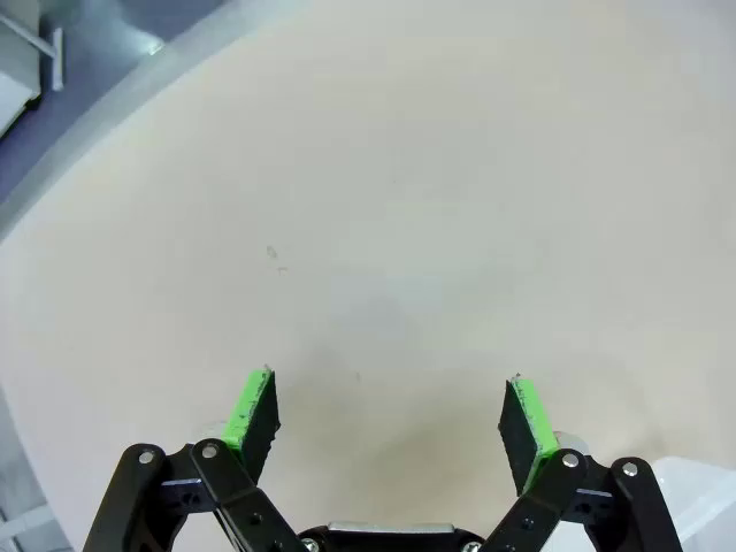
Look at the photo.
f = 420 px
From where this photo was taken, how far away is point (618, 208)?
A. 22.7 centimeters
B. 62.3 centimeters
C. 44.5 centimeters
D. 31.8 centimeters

A

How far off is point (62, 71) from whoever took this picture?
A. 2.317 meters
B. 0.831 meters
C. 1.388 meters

C

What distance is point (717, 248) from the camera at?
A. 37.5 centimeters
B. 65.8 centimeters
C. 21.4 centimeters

C

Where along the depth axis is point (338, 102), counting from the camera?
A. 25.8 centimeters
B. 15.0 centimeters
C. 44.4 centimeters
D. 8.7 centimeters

A

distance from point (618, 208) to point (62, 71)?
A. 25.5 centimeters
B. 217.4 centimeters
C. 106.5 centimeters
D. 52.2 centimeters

B

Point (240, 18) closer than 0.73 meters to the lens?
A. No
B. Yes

A

